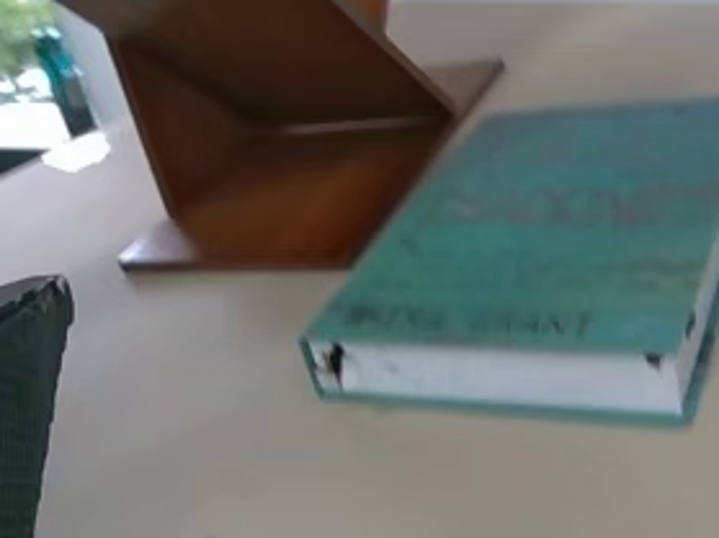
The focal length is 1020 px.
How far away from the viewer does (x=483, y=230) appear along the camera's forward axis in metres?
0.481

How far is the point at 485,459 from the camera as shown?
39.2 centimetres

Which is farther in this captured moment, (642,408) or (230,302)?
(230,302)

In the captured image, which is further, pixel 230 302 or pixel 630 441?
pixel 230 302

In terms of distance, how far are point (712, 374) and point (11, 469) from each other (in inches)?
13.98

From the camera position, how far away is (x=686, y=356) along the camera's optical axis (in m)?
0.382

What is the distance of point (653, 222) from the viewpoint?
17.61 inches

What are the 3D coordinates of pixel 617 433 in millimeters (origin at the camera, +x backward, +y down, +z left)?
(-384, 61, -95)

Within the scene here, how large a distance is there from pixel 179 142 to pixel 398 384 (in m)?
0.310

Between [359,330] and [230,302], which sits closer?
[359,330]

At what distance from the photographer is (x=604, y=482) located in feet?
1.193

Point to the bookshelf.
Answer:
(266, 68)

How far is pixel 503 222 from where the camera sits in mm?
483

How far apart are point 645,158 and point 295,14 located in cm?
20.5

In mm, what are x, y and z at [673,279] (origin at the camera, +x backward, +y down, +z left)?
(-404, 4, -124)

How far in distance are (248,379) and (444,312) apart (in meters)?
0.111

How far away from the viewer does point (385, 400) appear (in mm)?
441

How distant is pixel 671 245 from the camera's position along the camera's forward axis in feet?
1.398
